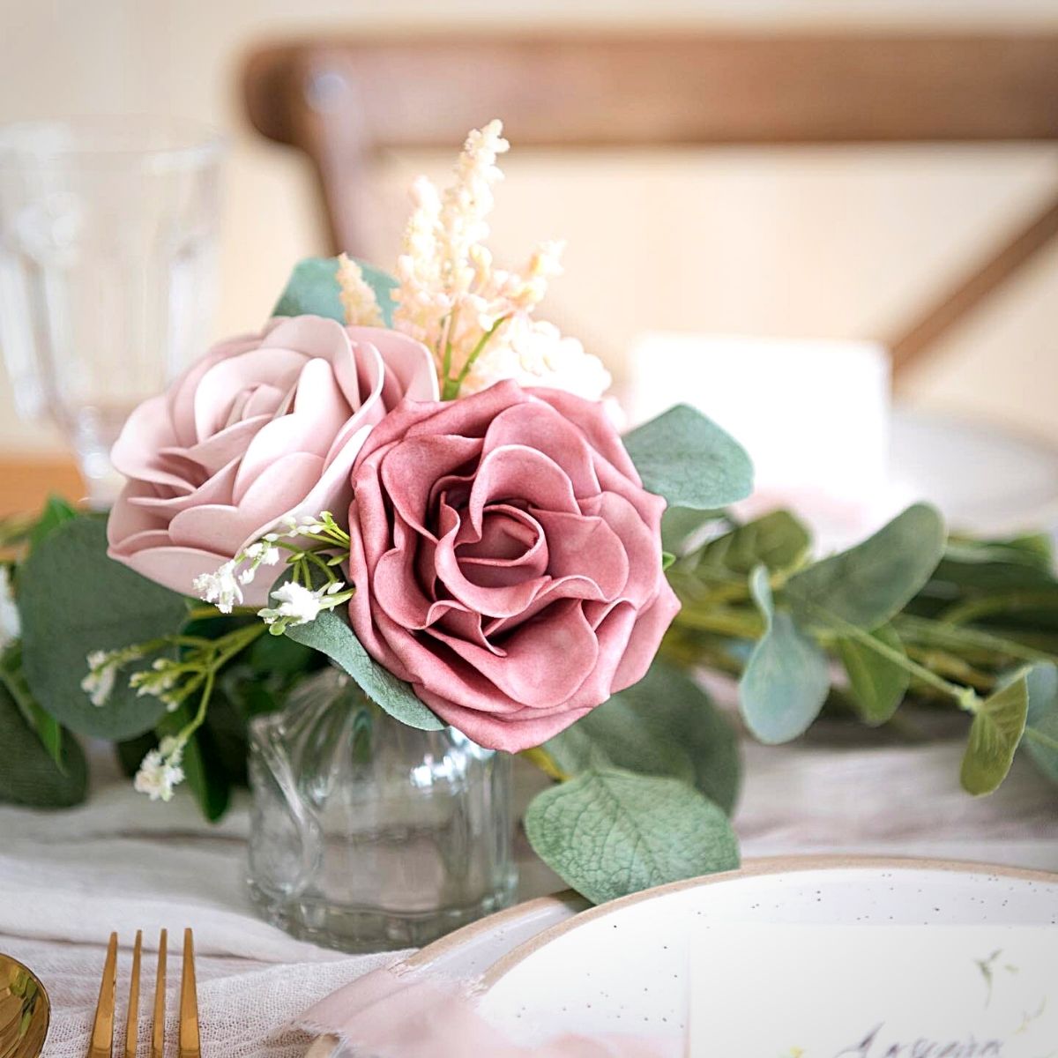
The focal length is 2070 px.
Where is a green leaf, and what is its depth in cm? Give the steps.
Location: (85, 625)
Opposite edges: (70, 522), (107, 737)
Span in pixels = √((107 - 70)² + (737 - 522)²) = 218 px
Physical span ≈ 5.9 cm
Distance = focal length · physical span / span in pixels = 2070 · 5.9 / 218 = 56.0 cm
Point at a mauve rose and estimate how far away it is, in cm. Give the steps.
Location: (504, 560)
Opposite edges: (454, 401), (562, 728)
Span in pixels = √((562 - 454)² + (728 - 401)²) = 344 px
Physical span ≈ 8.1 cm
Distance = focal length · physical span / span in pixels = 2070 · 8.1 / 344 = 48.7 cm
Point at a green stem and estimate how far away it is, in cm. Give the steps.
Location: (906, 663)
Opposite edges: (826, 615), (977, 705)
Span in pixels = √((977 - 826)² + (705 - 615)²) = 176 px
Physical span ≈ 5.0 cm
Distance = focal length · physical span / span in pixels = 2070 · 5.0 / 176 = 58.8 cm
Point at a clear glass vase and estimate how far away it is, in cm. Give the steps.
Location: (374, 823)
Opposite edges: (250, 745), (504, 905)
Span in pixels = √((504 - 250)² + (905 - 745)²) = 300 px
Physical span ≈ 7.8 cm
Distance = focal length · physical span / span in pixels = 2070 · 7.8 / 300 = 53.8 cm
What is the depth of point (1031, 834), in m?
0.59
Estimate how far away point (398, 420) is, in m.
0.49
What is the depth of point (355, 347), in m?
0.50
